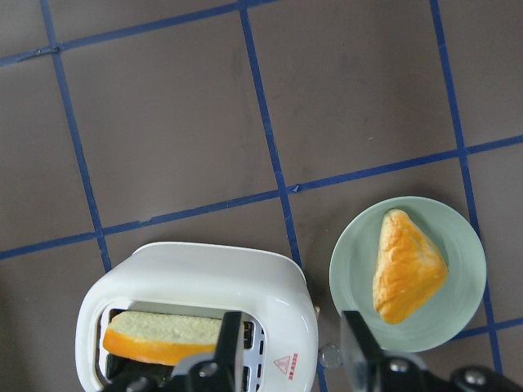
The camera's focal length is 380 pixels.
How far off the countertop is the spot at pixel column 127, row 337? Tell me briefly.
Its height is 22.4 centimeters.
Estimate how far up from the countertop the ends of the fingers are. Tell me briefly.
I'd estimate 33.8 centimeters.
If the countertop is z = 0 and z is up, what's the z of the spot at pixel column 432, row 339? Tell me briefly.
Its height is 2.0 centimeters.
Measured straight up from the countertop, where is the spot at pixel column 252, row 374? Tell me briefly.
Its height is 16.0 centimeters.
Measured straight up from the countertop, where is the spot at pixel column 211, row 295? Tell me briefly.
It's 15.9 centimeters up.
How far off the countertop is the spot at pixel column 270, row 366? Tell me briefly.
It's 16.4 centimeters up.
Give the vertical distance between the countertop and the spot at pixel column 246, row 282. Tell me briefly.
Its height is 14.6 centimeters.
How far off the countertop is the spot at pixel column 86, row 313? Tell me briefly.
Its height is 16.1 centimeters.
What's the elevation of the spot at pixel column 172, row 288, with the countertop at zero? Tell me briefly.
It's 15.8 centimeters up.
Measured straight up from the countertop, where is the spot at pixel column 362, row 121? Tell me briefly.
It's 0.0 centimeters up.
